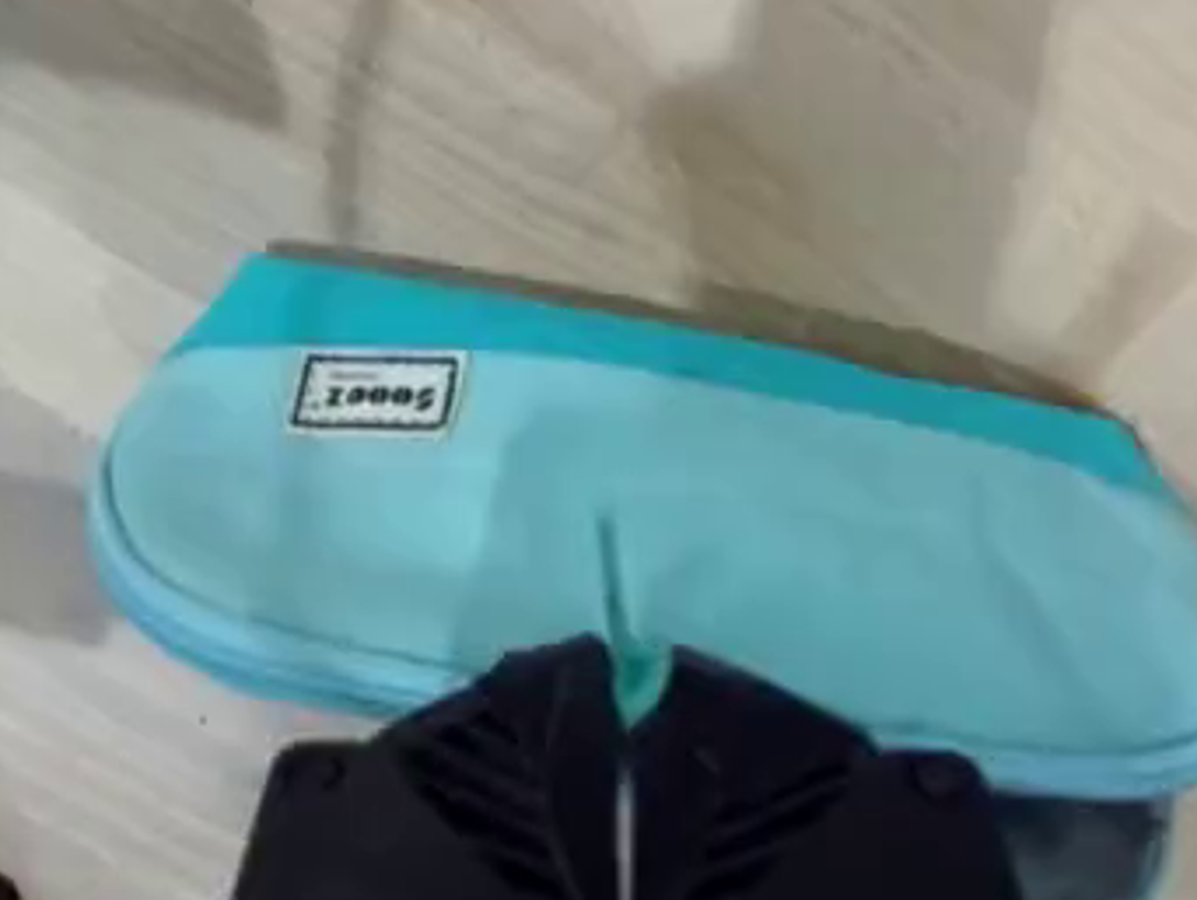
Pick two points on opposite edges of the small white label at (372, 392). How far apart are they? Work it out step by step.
True size ~ 3.2 cm
Opposite edges: (295, 392), (453, 392)
Apparent size = 453 - 295 = 158 px
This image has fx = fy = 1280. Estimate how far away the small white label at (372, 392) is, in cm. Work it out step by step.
Depth = focal length * true size / apparent size = 1280 * 3.2 / 158 = 25.9 cm
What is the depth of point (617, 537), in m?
0.226
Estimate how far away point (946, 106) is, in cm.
26.1
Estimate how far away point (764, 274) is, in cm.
28.0
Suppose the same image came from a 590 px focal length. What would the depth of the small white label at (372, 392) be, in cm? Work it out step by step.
Depth = focal length * true size / apparent size = 590 * 3.2 / 158 = 11.9 cm
